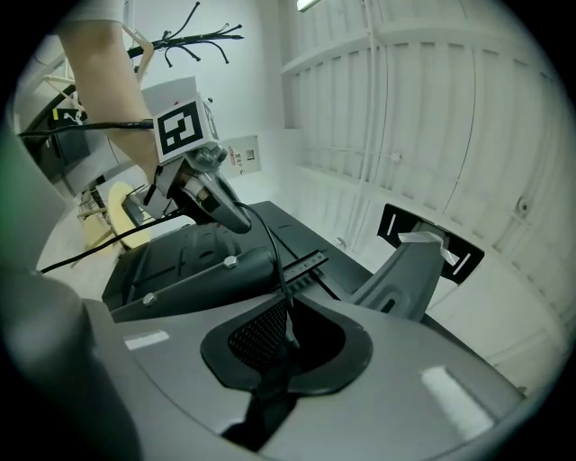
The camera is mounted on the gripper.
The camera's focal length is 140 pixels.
distance from camera to the spot at [402, 227]? A rough figure will do.
Answer: 28 cm
Quick check: how far is the spot at [367, 289] from the spot at [290, 188]? A rough figure will do.
Answer: 223 cm
Find the distance between the spot at [290, 188] and the camera. A rough figure will do.
Answer: 224 cm
Need depth of the spot at [389, 120] from the camera. A rough figure will do.
Answer: 87 cm
the depth at the spot at [336, 226]? A rough figure will do.
Answer: 207 cm
What's the distance to the spot at [388, 261] from the camera position? A rough figure will do.
Answer: 16 cm
By what amount is the spot at [291, 176] deeper than the spot at [367, 289]? A rough figure will do.
Answer: 198 cm
Taking depth into account, what's the distance between the spot at [336, 226] and the spot at [402, 227]? A rough figure will do.
Answer: 184 cm
